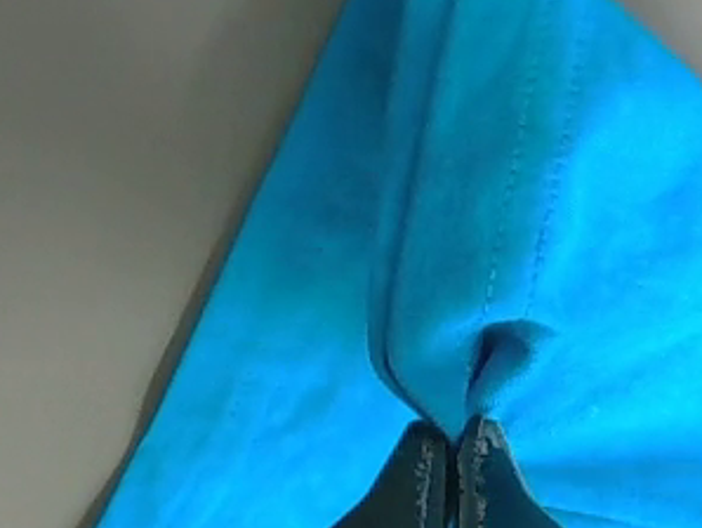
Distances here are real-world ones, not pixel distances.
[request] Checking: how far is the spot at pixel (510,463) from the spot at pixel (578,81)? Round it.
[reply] roughly 8 cm
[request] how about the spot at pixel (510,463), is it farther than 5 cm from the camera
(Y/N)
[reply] Y
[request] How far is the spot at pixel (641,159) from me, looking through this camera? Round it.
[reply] roughly 17 cm
